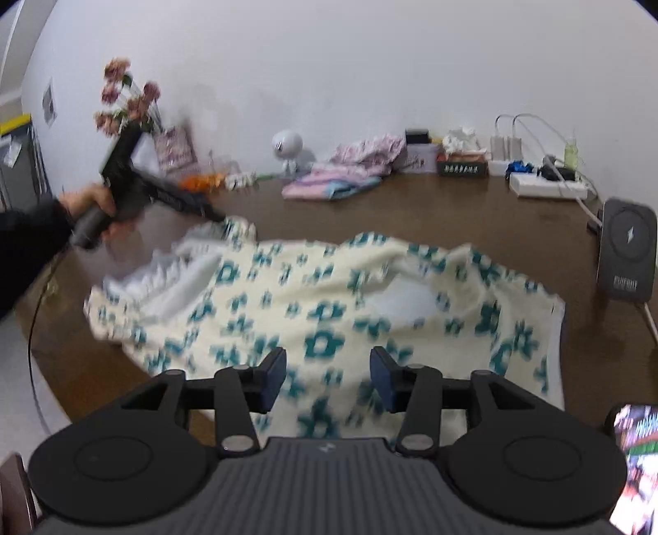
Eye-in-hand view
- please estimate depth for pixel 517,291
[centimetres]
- 21.2cm
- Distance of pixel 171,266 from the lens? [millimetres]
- 400mm
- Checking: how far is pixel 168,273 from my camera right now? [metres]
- 0.388m
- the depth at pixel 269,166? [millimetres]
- 891mm
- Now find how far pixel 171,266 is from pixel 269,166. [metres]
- 0.598m
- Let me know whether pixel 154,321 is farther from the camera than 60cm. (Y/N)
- N
